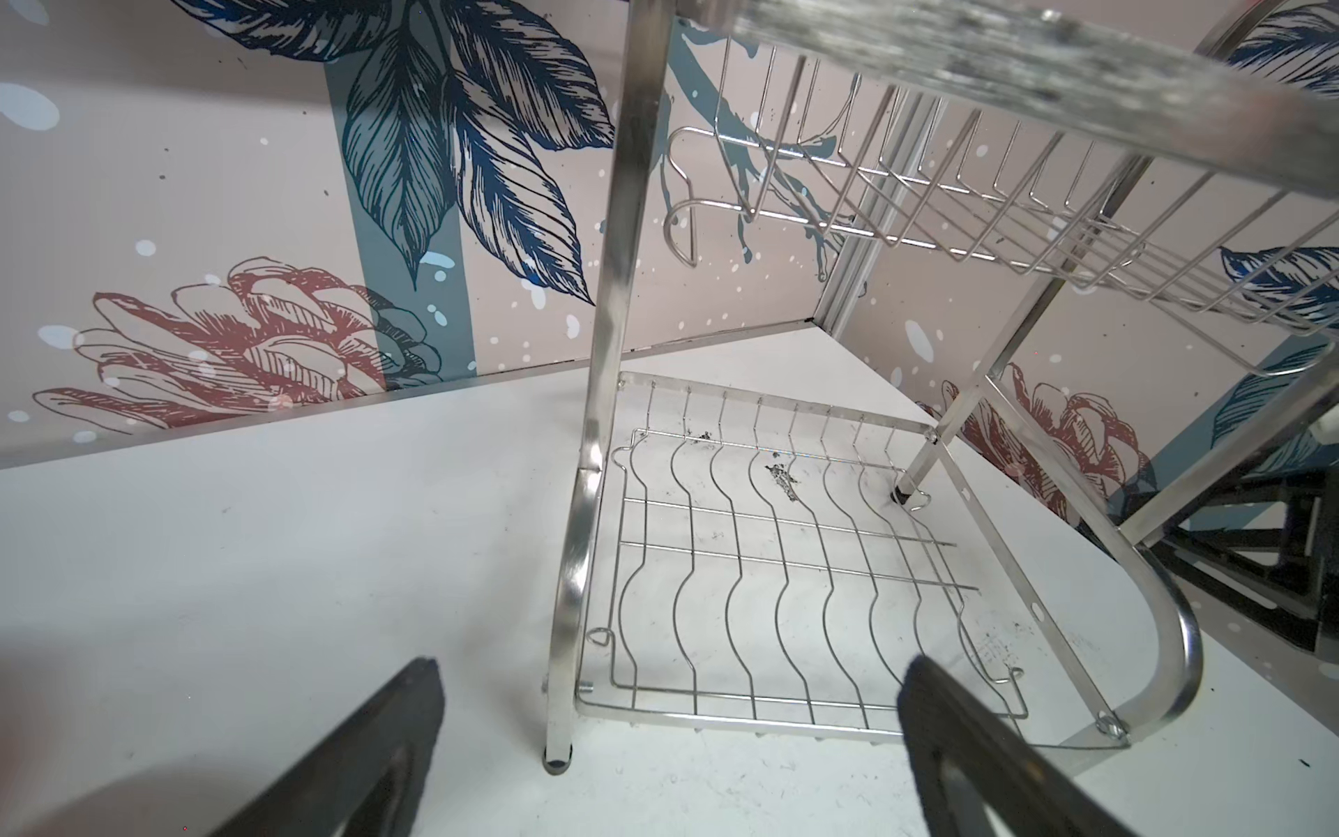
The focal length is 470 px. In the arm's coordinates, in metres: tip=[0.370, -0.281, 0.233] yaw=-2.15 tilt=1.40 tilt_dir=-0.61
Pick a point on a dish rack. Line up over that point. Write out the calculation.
Dish rack: at (778, 570)
Where the gripper would land: below the image
Gap right in the image ~ 0.141 m
Gap up in the image ~ 0.190 m
Image right, in the arm's axes = (cos(yaw), sin(yaw)) = (cos(-2.15), sin(-2.15)) = (-0.547, -0.837)
Image up, in the arm's axes = (-sin(yaw), cos(yaw)) = (0.837, -0.547)
Move = gap right * image right + gap up * image up = 0.141 * (-0.547, -0.837) + 0.190 * (0.837, -0.547) = (0.082, -0.222) m
Goal = tip + move = (0.370, -0.281) + (0.082, -0.222) = (0.452, -0.503) m
Length of the move = sqrt(0.082**2 + (-0.222)**2) = 0.237 m
Lined up already (within 0.02 m)? 0.237 >= 0.02, so no
